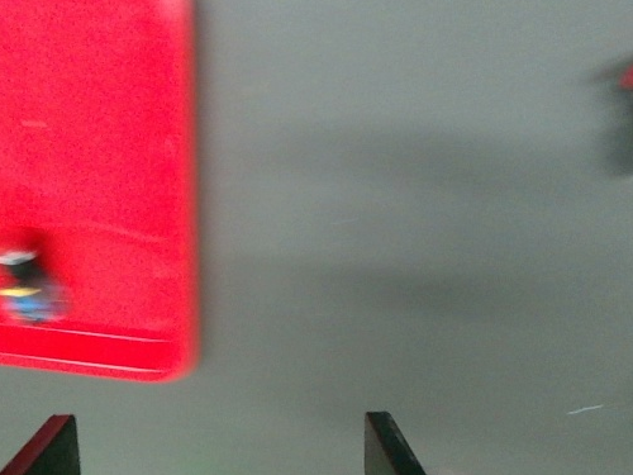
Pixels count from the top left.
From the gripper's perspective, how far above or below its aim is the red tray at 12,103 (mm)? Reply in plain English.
The up/down move of the end effector in its own frame that lines it up with the red tray at 12,103 is 161 millimeters up.
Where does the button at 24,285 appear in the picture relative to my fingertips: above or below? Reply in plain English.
In the picture, the button at 24,285 is above the fingertips.
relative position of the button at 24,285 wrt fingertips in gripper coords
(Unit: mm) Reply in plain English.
Relative to the jaws and in their own frame, the button at 24,285 is 179 millimeters to the left, 20 millimeters up and 239 millimeters forward.
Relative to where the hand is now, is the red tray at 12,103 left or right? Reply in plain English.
To grasp the red tray at 12,103, the jaws have to slide left.
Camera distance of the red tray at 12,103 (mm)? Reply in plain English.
The camera sees the red tray at 12,103 at a depth of 361 millimeters.
